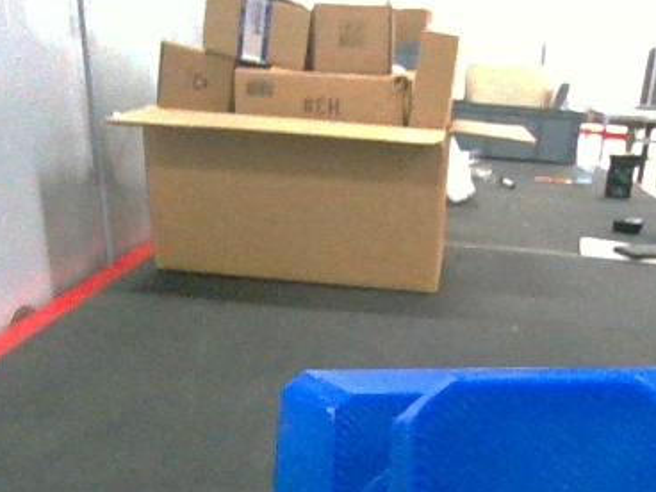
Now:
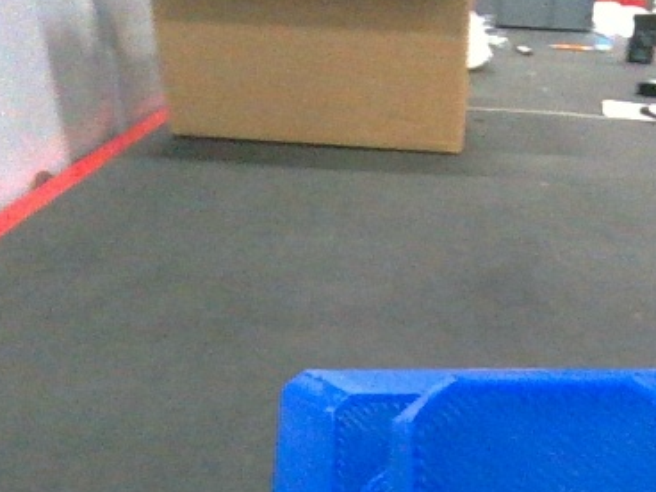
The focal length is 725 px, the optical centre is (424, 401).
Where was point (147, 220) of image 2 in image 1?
[119, 361]
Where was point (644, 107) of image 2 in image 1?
[619, 246]
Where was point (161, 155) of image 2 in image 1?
[143, 291]
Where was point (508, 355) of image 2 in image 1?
out of view
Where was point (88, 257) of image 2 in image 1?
[54, 402]
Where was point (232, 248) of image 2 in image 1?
[200, 394]
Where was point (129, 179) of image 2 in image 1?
[109, 315]
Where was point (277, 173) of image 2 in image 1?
[255, 312]
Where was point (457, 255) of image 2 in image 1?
hidden
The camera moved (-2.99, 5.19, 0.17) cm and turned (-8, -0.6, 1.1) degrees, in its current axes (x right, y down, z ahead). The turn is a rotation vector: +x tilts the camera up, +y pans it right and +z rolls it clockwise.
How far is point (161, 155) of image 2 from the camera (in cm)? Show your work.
In image 1: (143, 291)
Lens distortion: small
With the camera's turn undone = (143, 291) rotated by (8, 0.6, -1.1) degrees = (140, 191)
Disparity in y = 191 - 155 = 36 px
Pixels from centre = 191 - 401 = -210 px
Depth = (focal length * move down - pixels from centre * move ahead) / disparity = (725 * 5.19 - (-210) * 0.17) / 36 = (3762.75 - (-35.7)) / 36 = 3798.45 / 36 = 105.5 cm
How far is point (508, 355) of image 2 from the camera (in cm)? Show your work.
In image 1: out of view, so can't triangulate
Estimated depth ~ 59.9 cm
